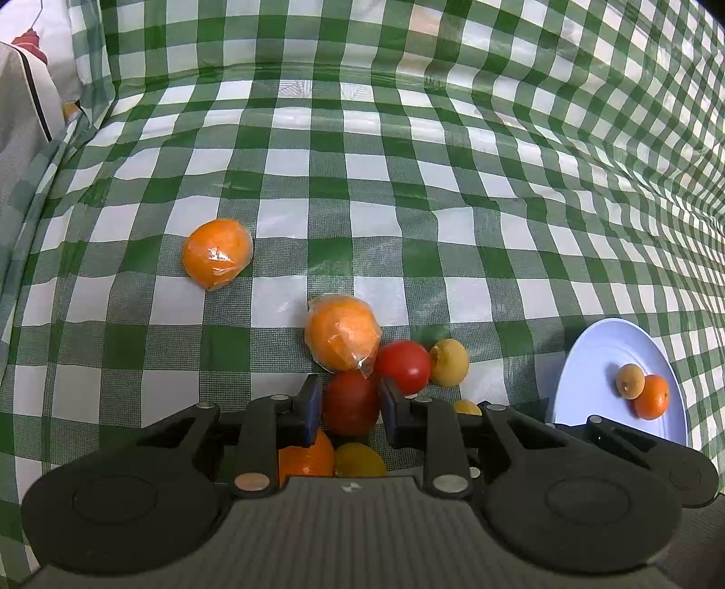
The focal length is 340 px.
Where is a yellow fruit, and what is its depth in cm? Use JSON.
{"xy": [449, 363], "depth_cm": 17.4}
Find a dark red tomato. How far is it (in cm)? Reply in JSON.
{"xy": [351, 399], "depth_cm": 13.9}
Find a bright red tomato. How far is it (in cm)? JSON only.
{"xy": [403, 367], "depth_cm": 15.6}
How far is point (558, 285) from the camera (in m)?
0.23
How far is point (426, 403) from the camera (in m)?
0.10
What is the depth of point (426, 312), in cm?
20.2
